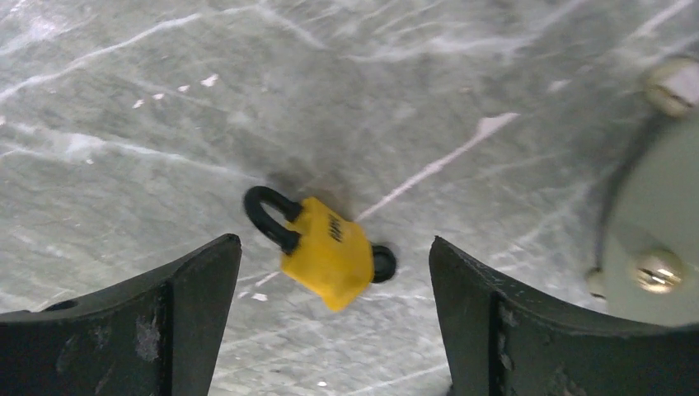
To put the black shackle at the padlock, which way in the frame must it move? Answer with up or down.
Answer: down
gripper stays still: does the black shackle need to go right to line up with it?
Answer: yes
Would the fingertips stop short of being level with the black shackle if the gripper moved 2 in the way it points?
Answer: no
